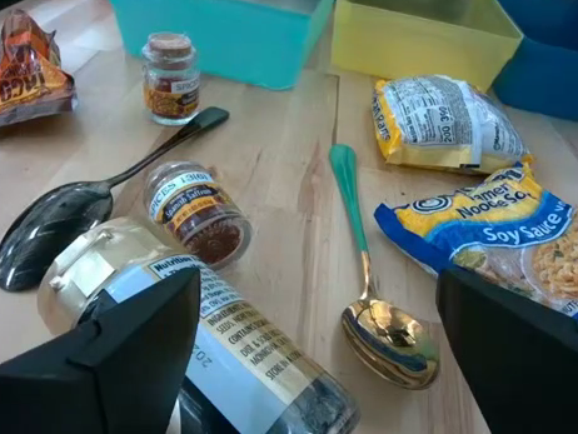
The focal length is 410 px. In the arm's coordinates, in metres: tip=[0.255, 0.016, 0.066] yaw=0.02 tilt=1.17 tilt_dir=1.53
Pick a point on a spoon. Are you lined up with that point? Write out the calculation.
Spoon: pixel (74, 206)
Going straight down, the gripper lands at: (301, 345)
Gap right in the picture ~ -0.111 m
Gap up in the picture ~ 0.089 m
Picture right, in the arm's axes = (cos(yaw), sin(yaw)) = (cos(0.02), sin(0.02)) = (1.000, 0.020)
Picture up, in the arm's axes = (-sin(yaw), cos(yaw)) = (-0.020, 1.000)
Move = gap right * picture right + gap up * picture up = -0.111 * (1.000, 0.020) + 0.089 * (-0.020, 1.000) = (-0.113, 0.087) m
New position = tip + move = (0.255, 0.016) + (-0.113, 0.087) = (0.142, 0.103) m
Distance to move = sqrt((-0.113)**2 + 0.087**2) = 0.143 m
Lined up (within 0.02 m)? 0.143 >= 0.02, so no
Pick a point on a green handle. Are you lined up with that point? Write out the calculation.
Green handle: pixel (340, 154)
Going straight down, the gripper lands at: (301, 345)
Gap right in the picture ~ 0.045 m
Gap up in the picture ~ 0.188 m
Picture right, in the arm's axes = (cos(yaw), sin(yaw)) = (cos(0.02), sin(0.02)) = (1.000, 0.020)
Picture up, in the arm's axes = (-sin(yaw), cos(yaw)) = (-0.020, 1.000)
Move = gap right * picture right + gap up * picture up = 0.045 * (1.000, 0.020) + 0.188 * (-0.020, 1.000) = (0.041, 0.189) m
New position = tip + move = (0.255, 0.016) + (0.041, 0.189) = (0.296, 0.205) m
Distance to move = sqrt(0.041**2 + 0.189**2) = 0.193 m
Lined up (within 0.02 m)? 0.193 >= 0.02, so no
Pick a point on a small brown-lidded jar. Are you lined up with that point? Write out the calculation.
Small brown-lidded jar: pixel (194, 210)
Going straight down, the gripper lands at: (301, 345)
Gap right in the picture ~ -0.046 m
Gap up in the picture ~ 0.072 m
Picture right, in the arm's axes = (cos(yaw), sin(yaw)) = (cos(0.02), sin(0.02)) = (1.000, 0.020)
Picture up, in the arm's axes = (-sin(yaw), cos(yaw)) = (-0.020, 1.000)
Move = gap right * picture right + gap up * picture up = -0.046 * (1.000, 0.020) + 0.072 * (-0.020, 1.000) = (-0.047, 0.071) m
New position = tip + move = (0.255, 0.016) + (-0.047, 0.071) = (0.208, 0.087) m
Distance to move = sqrt((-0.047)**2 + 0.071**2) = 0.085 m
Lined up (within 0.02 m)? 0.085 >= 0.02, so no
